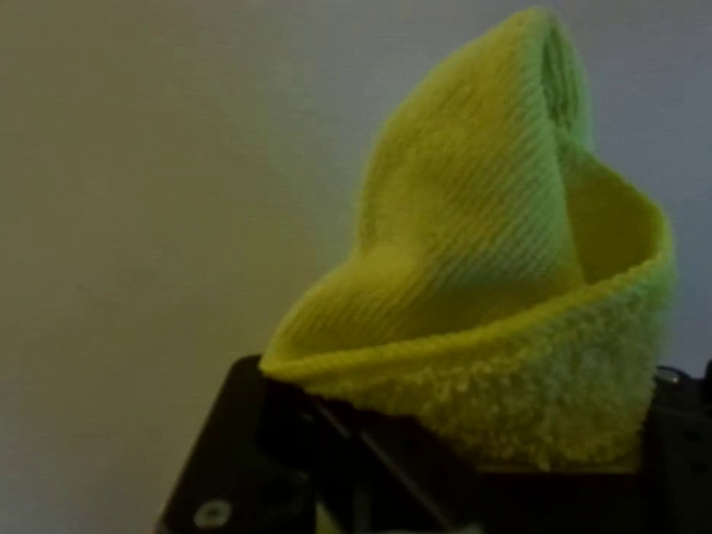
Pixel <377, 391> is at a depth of 107 millimeters.
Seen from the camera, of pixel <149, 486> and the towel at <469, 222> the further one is pixel <149, 486>.
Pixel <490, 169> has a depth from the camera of 108 millimeters.
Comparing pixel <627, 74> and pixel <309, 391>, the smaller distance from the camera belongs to pixel <309, 391>.
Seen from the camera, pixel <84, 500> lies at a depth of 197 millimeters.
